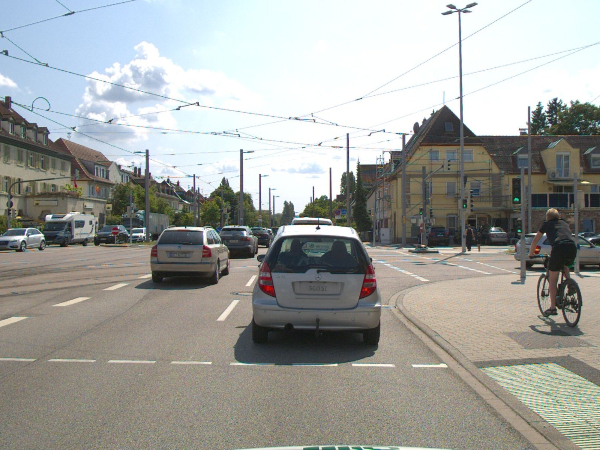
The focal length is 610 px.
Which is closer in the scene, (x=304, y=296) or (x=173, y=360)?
(x=173, y=360)

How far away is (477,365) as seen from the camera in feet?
23.1

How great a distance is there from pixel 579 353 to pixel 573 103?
74464 millimetres

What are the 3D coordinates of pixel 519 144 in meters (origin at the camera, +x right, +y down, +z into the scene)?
(21.67, -7.52, 58.93)

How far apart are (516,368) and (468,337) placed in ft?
5.91

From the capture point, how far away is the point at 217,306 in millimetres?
11787

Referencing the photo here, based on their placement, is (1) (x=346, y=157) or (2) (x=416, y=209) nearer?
(2) (x=416, y=209)

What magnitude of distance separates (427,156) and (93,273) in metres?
42.3

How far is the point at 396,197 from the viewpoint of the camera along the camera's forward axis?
57.0 meters

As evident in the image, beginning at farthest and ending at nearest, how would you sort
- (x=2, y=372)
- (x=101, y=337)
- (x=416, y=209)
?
(x=416, y=209)
(x=101, y=337)
(x=2, y=372)

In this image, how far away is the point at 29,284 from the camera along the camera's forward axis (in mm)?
15948

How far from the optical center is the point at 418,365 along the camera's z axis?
705 centimetres

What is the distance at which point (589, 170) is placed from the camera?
185 feet

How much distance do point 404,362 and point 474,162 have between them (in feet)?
172

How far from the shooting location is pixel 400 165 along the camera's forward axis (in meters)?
60.9

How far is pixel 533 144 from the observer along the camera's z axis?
58560 mm

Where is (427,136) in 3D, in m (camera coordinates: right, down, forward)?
(12.10, -7.97, 57.06)

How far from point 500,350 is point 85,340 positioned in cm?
553

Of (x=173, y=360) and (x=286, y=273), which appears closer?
(x=173, y=360)

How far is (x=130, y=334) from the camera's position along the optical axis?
344 inches

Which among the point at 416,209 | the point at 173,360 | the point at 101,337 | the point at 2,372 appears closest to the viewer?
the point at 2,372

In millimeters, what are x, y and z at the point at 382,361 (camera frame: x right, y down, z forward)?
(1000, 1569, 7294)

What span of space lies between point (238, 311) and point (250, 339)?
3002 mm
